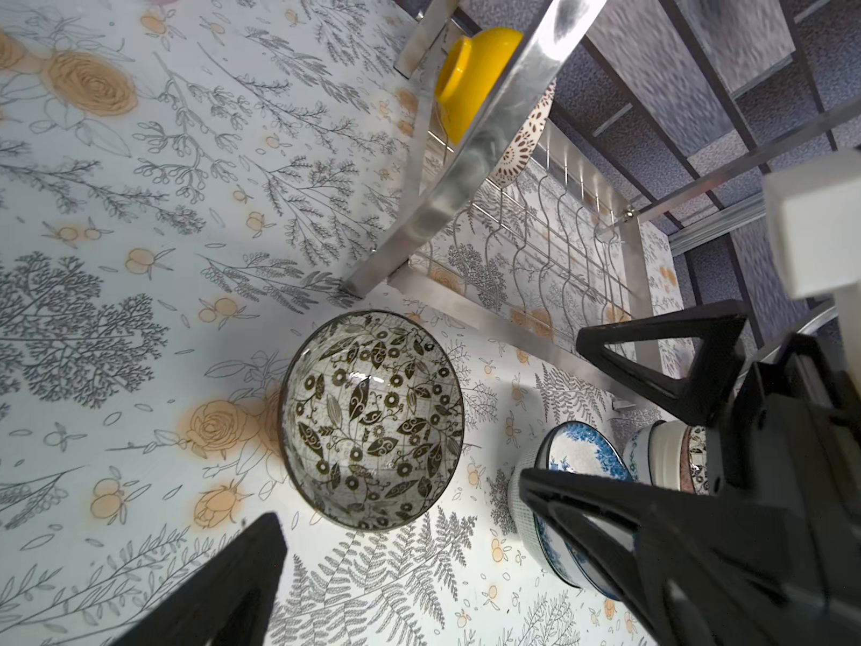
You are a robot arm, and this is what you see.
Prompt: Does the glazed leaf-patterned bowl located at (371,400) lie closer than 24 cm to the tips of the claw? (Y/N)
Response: Y

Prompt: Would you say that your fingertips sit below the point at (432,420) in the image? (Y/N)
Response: Y

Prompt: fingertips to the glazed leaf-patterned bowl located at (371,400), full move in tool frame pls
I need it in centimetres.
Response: left: 6.1 cm / down: 7.6 cm / forward: 14.5 cm

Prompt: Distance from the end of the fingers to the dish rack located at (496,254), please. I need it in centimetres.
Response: 34.5 cm

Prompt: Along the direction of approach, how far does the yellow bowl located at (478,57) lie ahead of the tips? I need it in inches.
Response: 11.7 in

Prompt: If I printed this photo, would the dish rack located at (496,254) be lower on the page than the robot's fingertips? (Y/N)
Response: N

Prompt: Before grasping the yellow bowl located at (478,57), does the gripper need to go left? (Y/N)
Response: N

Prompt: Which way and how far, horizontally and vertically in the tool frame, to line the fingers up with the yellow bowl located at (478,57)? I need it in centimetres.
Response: right: 1.8 cm / up: 13.5 cm

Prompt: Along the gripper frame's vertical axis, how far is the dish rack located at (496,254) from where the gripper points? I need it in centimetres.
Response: down: 3.5 cm

